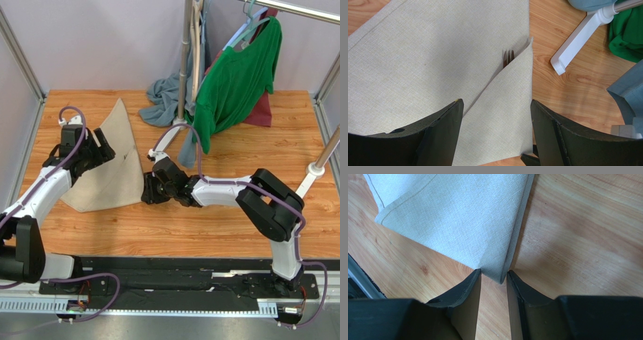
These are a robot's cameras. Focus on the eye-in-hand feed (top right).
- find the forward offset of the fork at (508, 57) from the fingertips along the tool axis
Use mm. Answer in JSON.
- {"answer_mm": 130}
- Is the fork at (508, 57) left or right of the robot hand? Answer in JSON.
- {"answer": "right"}
